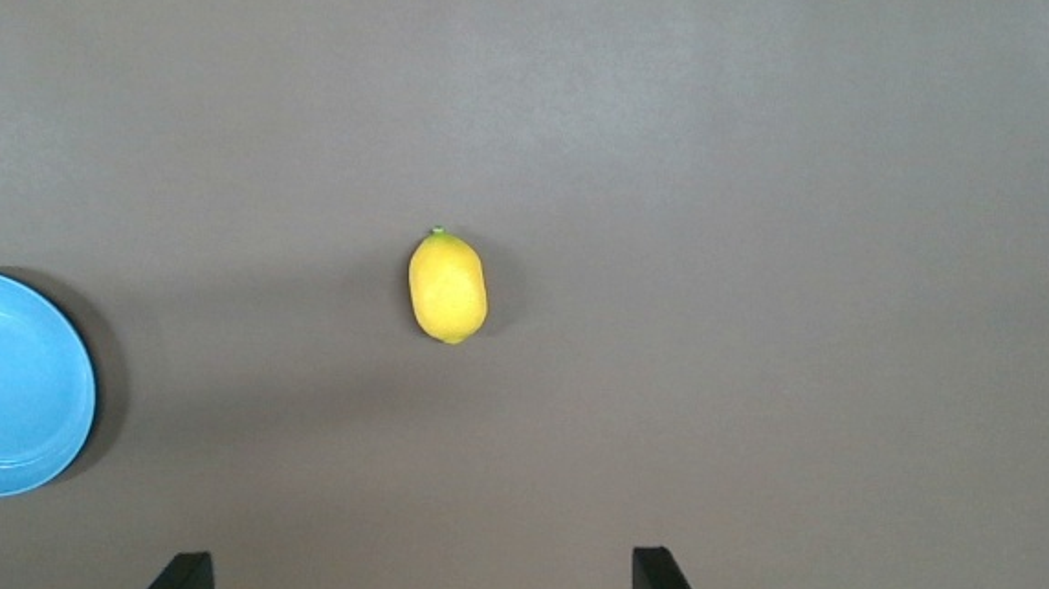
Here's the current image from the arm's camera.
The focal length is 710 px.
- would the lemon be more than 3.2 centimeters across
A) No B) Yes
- B)
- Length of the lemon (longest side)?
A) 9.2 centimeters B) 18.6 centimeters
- A)
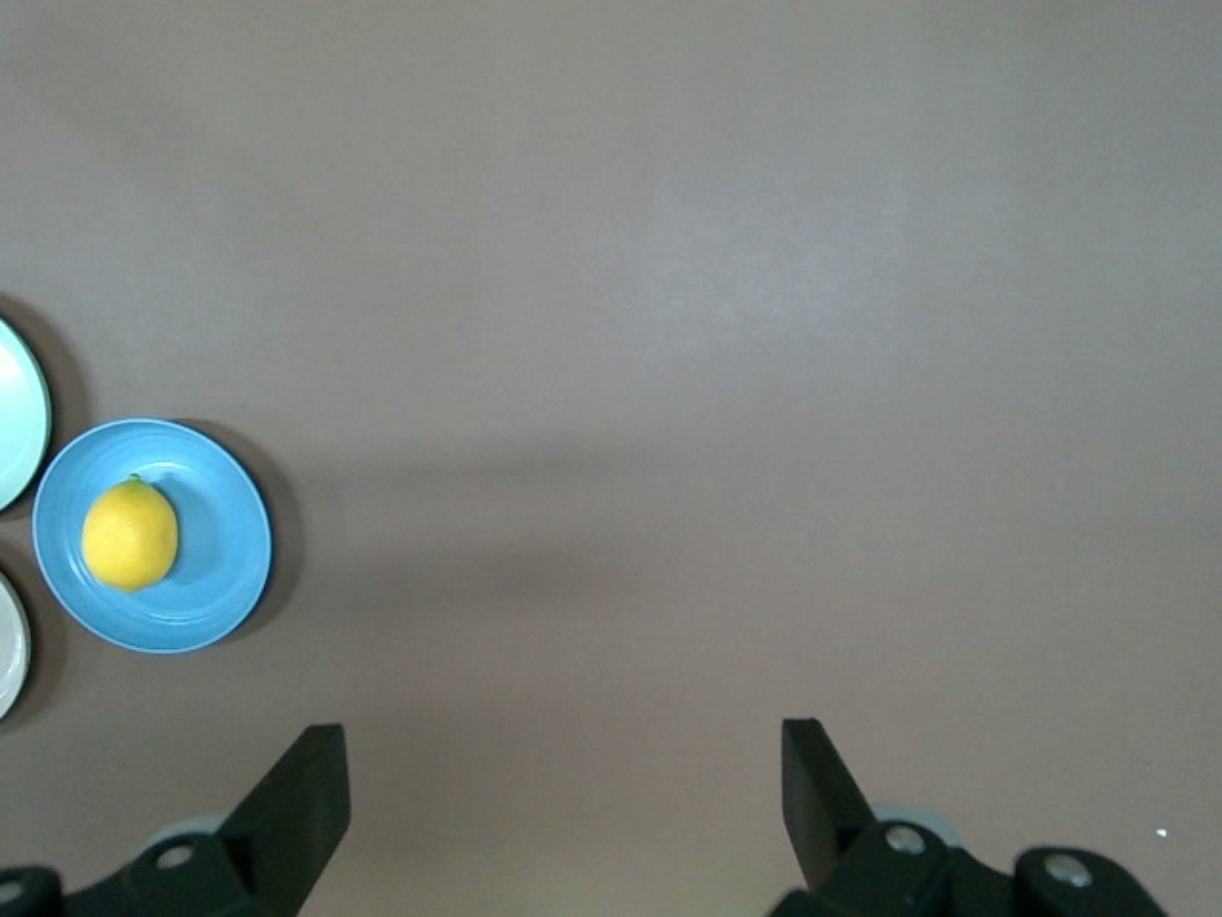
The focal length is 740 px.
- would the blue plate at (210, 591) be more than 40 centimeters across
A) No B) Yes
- A)
